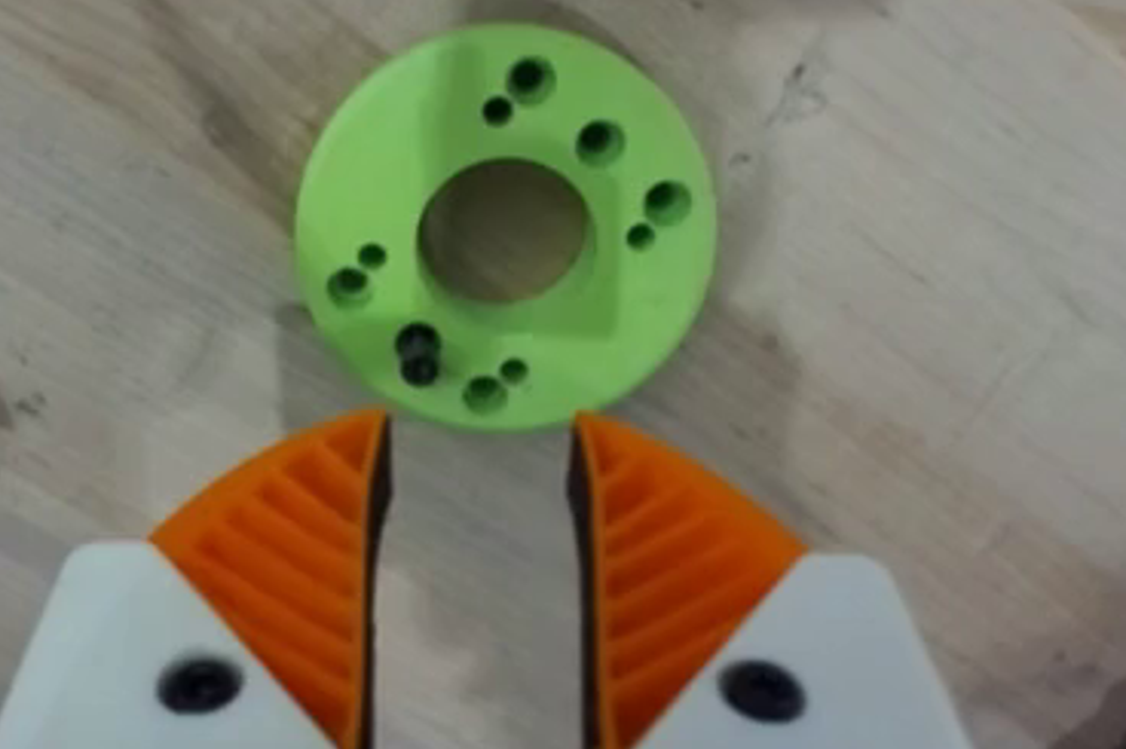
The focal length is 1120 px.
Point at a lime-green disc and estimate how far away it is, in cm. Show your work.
Pixel: (500, 93)
Opposite edges: (360, 375), (652, 83)
Span in pixels = √((652 − 360)² + (375 − 83)²) = 413 px
Real span ≈ 8.6 cm
Distance = focal length × real span ÷ span in pixels = 1120 × 8.6 ÷ 413 = 23.3 cm
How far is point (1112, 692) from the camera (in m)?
0.299
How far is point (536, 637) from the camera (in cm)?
29.1
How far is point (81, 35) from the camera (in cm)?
23.3
